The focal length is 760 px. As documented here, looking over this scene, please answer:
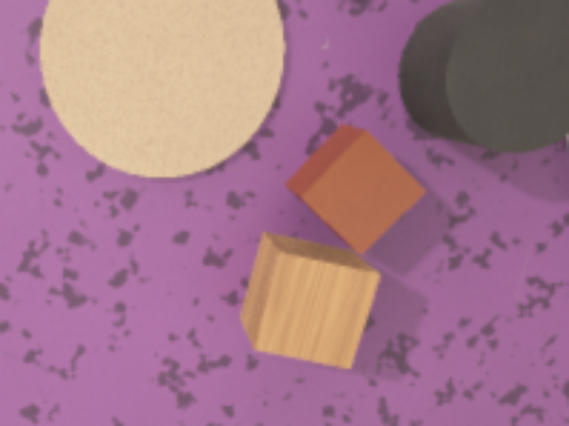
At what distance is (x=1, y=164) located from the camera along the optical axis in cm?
28.1

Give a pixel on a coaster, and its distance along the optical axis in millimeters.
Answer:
[161, 50], 283 millimeters

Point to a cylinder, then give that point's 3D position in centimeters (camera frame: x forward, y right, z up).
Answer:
[504,67], at (26.6, 6.6, 4.5)

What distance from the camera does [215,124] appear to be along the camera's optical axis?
0.956 feet

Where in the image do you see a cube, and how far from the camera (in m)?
(307, 301), 0.276 m

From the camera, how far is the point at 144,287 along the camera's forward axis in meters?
0.301

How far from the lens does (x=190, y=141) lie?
0.953 ft

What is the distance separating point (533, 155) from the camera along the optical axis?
32.3 cm
